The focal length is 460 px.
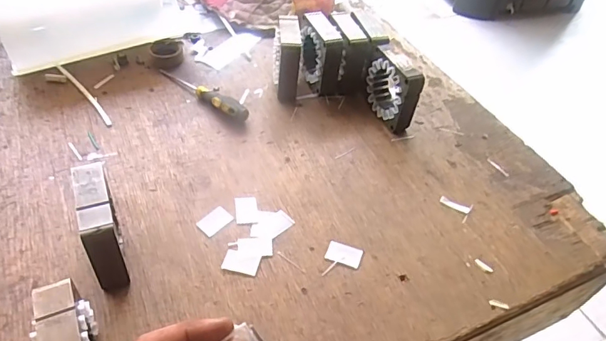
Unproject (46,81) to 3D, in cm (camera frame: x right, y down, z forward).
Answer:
(-30.4, -10.6, 53.4)

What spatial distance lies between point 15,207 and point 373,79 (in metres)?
0.396

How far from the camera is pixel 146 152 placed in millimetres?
472

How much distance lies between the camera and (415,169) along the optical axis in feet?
1.624

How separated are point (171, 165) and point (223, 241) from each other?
0.357ft

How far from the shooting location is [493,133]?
1.802 ft

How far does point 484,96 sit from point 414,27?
1.573 feet

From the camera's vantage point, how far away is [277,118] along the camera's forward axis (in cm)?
53.4

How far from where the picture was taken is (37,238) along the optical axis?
1.275 feet

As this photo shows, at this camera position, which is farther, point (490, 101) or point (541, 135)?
point (490, 101)

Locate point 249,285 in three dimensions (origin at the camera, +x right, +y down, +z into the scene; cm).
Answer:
(-4.5, 9.6, 37.9)

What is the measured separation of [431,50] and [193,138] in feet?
5.987

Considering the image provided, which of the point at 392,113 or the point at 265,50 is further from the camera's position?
the point at 265,50

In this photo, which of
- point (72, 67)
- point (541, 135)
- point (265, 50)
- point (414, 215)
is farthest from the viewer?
point (541, 135)

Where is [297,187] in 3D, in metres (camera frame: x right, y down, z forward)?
(-0.006, 0.017, 0.460)

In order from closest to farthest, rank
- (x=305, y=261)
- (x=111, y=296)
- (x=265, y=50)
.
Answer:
(x=111, y=296) → (x=305, y=261) → (x=265, y=50)

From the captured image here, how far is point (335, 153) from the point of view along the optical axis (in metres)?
0.501

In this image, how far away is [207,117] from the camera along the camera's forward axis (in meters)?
0.522

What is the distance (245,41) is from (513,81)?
1.725 meters

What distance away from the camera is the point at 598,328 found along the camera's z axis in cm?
111.3

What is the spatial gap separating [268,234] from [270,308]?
0.071m

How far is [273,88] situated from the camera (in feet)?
1.867

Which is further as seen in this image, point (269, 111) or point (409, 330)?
point (269, 111)
